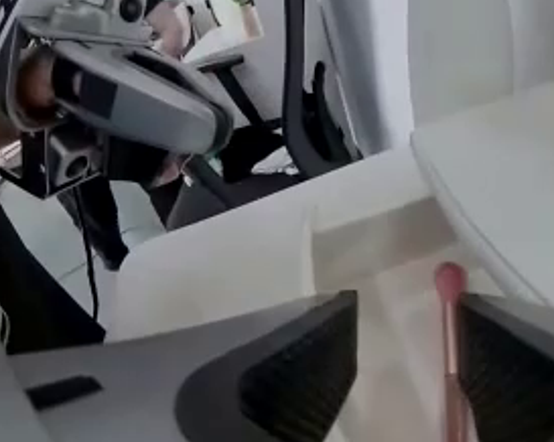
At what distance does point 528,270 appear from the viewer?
8.2 centimetres

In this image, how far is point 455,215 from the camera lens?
114 mm

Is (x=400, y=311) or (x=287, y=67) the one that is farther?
(x=287, y=67)

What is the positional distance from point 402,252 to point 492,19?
0.574 ft

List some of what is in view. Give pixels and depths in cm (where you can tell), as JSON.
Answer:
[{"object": "thin pink makeup brush", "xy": [455, 378]}, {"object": "drawer floor", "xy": [366, 248], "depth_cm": 18.1}]

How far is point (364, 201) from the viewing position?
0.890 ft

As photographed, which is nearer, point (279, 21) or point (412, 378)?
point (412, 378)

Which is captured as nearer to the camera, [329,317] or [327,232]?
[329,317]

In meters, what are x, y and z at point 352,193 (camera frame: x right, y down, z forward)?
(0.069, -0.025, 0.286)

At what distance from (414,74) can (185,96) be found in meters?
0.167

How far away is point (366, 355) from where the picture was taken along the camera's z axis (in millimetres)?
176

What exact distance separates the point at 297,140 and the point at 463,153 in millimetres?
704

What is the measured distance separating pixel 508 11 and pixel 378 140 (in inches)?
31.20

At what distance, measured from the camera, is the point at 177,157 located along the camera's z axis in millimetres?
209

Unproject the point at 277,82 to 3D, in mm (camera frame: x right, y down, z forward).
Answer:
(-25, -528, 1147)

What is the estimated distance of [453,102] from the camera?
18.3cm

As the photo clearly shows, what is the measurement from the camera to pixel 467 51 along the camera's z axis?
0.514ft

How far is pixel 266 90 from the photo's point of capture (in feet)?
3.863
